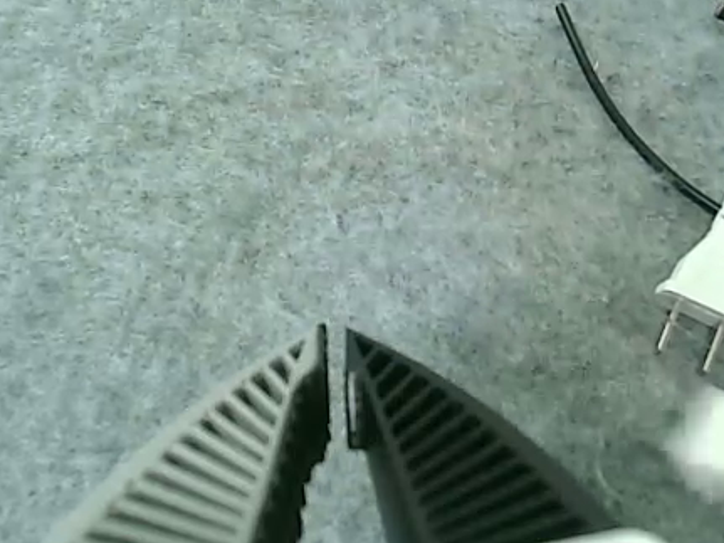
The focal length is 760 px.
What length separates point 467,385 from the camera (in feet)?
0.537

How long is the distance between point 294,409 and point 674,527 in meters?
0.097

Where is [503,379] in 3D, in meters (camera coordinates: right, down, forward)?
(0.030, 0.023, 0.164)

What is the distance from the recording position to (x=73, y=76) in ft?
0.577

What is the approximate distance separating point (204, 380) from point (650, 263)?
0.102m

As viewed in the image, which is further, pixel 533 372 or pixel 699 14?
pixel 699 14

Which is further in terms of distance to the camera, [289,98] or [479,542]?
[289,98]

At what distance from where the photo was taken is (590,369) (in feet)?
0.548

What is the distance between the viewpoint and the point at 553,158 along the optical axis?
0.178m

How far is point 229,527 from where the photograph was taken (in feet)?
0.276

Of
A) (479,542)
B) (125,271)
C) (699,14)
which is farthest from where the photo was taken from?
(699,14)

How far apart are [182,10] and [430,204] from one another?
7.6 centimetres

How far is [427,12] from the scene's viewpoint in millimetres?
185

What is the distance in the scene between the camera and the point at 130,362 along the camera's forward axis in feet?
0.520

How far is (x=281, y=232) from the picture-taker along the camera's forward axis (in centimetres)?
16.9

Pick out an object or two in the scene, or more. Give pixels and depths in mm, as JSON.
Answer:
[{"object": "two-prong plug", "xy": [711, 298], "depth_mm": 162}]

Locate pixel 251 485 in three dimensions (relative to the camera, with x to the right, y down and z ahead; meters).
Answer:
(-0.013, 0.024, 0.090)

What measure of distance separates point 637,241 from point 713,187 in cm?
2.4
